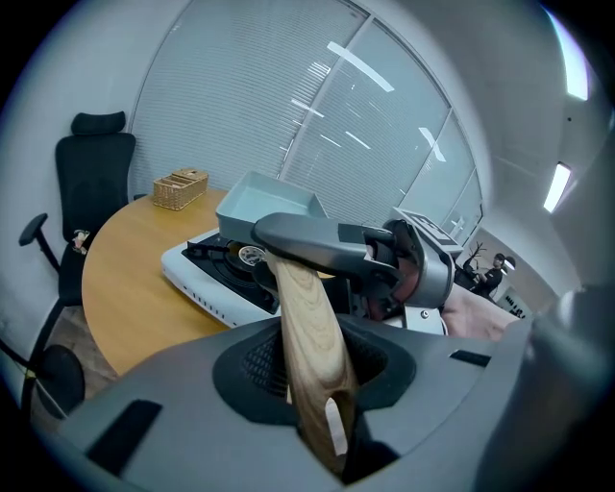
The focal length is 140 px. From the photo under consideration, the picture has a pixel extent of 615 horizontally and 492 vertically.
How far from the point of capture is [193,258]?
0.751ft

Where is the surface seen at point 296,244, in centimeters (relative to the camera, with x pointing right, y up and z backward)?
(-0.7, 0.0, -8.5)

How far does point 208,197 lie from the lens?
59.9 centimetres

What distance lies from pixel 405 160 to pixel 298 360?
1429 millimetres

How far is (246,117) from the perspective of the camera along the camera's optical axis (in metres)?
0.60

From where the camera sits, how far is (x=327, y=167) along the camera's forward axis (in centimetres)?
88.9

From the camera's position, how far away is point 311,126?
28.13 inches

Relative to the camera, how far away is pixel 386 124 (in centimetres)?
77.5

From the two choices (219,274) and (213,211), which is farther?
(213,211)

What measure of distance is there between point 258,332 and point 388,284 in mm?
91

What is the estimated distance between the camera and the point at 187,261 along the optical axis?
0.22m

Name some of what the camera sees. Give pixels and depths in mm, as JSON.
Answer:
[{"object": "light wooden handle", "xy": [303, 308], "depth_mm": 86}]

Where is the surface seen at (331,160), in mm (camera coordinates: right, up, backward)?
(146, 549, -867)

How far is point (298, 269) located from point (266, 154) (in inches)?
34.66

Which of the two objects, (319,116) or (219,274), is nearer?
(219,274)

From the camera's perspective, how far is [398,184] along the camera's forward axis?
1.09 metres

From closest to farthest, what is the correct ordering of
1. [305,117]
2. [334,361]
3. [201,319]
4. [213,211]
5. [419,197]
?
[334,361]
[201,319]
[213,211]
[305,117]
[419,197]

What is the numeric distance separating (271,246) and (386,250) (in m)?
0.08
